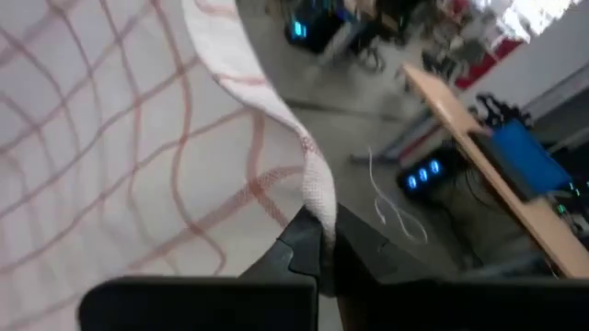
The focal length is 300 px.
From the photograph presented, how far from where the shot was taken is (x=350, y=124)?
288.1cm

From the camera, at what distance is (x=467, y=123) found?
88.62 inches

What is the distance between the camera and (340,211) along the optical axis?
92 millimetres

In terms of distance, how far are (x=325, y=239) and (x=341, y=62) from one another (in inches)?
154.28

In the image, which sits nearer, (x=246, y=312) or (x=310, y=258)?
(x=246, y=312)

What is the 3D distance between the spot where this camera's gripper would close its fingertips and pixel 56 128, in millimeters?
186

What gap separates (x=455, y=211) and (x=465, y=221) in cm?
12.5

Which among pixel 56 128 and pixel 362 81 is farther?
pixel 362 81

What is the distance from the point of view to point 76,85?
18.5 cm

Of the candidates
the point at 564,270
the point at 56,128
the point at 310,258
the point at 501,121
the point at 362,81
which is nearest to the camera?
the point at 310,258

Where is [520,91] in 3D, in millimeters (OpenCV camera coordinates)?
(3161, -1032, 4129)

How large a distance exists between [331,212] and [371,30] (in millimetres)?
3616

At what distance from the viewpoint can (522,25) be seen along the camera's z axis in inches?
166.03

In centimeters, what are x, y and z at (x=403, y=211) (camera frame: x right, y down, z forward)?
(91.6, 38.5, 249.8)

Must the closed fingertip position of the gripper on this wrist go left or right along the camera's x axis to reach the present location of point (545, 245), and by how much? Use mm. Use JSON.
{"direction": "right", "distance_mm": 1347}

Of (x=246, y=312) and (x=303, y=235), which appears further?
(x=303, y=235)

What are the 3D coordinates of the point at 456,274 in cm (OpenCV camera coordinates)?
(129.0, 87.4, 236.3)

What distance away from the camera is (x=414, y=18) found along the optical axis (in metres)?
3.437

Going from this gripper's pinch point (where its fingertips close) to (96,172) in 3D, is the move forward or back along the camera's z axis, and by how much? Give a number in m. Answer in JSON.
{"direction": "forward", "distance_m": 0.069}

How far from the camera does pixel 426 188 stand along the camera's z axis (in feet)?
8.995

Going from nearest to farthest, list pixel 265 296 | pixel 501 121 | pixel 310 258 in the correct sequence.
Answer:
1. pixel 265 296
2. pixel 310 258
3. pixel 501 121

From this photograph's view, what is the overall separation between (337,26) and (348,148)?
4.856 feet

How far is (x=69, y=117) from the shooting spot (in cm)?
18.7

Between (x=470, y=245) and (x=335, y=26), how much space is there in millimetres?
2586

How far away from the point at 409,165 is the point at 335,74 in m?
1.329

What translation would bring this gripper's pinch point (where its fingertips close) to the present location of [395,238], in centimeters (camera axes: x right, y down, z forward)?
(73.5, 52.5, 209.1)

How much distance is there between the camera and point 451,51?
4.786m
